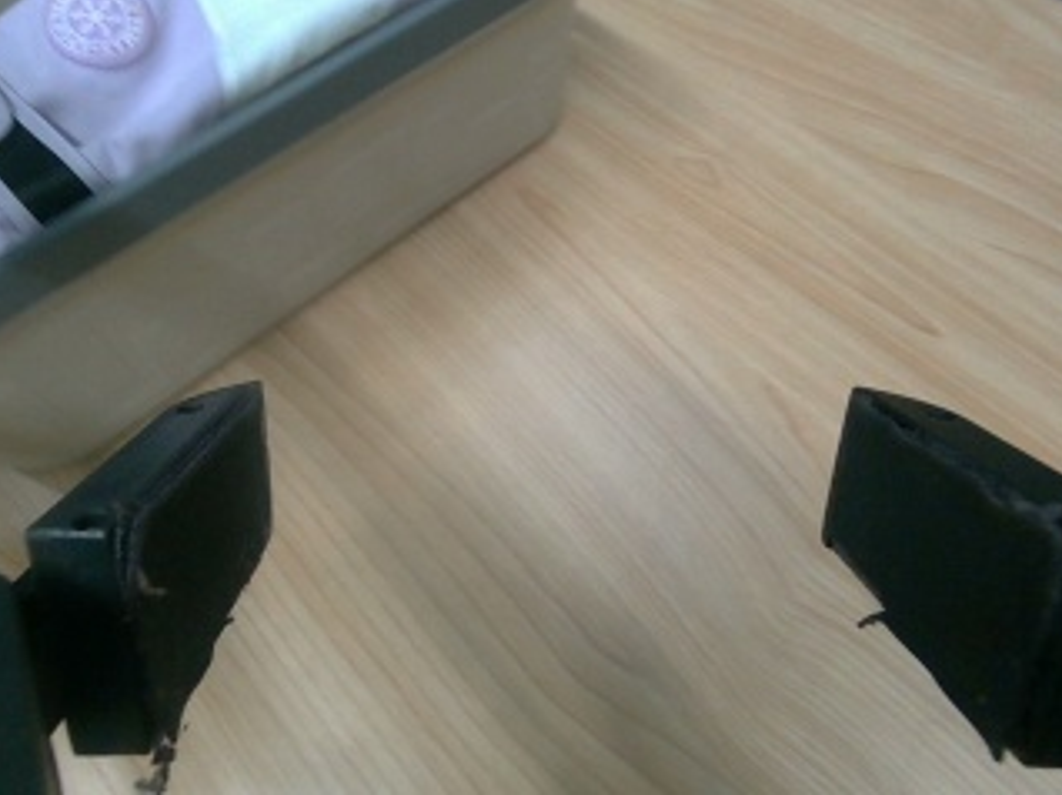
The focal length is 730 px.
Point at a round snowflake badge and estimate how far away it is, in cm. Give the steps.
Position in the image: (95, 48)
Edges: (48, 30), (151, 30)
Span in the image = 151 - 48 = 103 px
Real span ≈ 3.0 cm
Distance = focal length · real span / span in the image = 730 · 3.0 / 103 = 21.3 cm
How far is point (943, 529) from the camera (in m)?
0.073
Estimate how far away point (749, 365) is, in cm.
23.9
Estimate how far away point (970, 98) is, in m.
0.292
